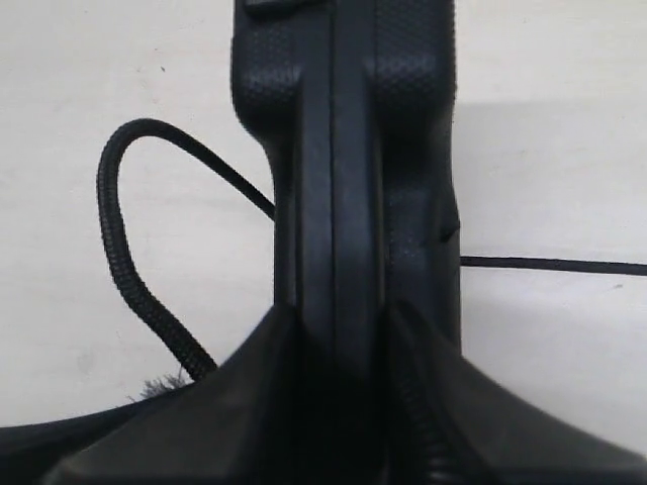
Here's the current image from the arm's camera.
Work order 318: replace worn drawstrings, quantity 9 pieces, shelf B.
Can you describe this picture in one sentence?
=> A black object with a textured upper part stands out against a pale surface, with black cord on either side of it and dark, blurry gripper parts at the bottom.
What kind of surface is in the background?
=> It is a plain, pale, off-white surface with a few small dark specks.
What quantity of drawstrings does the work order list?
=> The work order lists 9 pieces.
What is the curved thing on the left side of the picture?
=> It is a looped black cord that looks braided.
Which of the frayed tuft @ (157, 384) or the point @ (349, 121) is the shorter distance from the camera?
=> point @ (349, 121)
